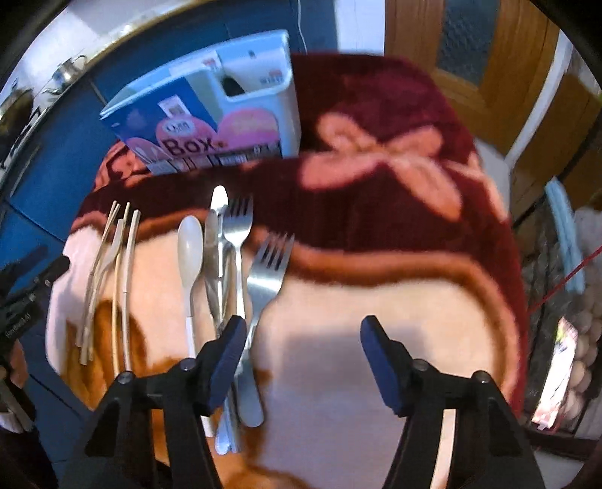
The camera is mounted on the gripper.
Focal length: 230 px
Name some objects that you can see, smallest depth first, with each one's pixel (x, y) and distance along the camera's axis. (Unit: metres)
1. metal fork: [265, 280]; 0.153 m
2. metal table knife: [216, 274]; 0.158 m
3. white spoon: [190, 244]; 0.163 m
4. metal fork: [237, 220]; 0.166 m
5. wooden chopstick: [129, 254]; 0.176 m

